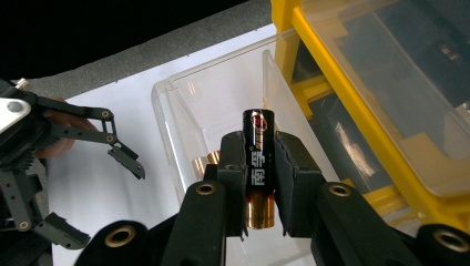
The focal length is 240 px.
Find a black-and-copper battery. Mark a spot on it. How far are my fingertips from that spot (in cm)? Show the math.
Where the fingertips would meet: pixel (253, 151), depth ≈ 11.2 cm
Black-and-copper battery: pixel (258, 118), depth ≈ 10.4 cm
Forward = object depth − fingertip depth = 10.4 − 11.2 = -0.8 cm
Right of the fingertips ≈ 0.2 cm
Down from the fingertips ≈ -1.5 cm
Distance = √(forward² + right² + down²) = √((-0.8)² + 0.2² + (-1.5)²) = 1.7 cm
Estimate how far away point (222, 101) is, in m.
0.199
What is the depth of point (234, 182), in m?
0.076
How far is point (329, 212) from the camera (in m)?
0.063
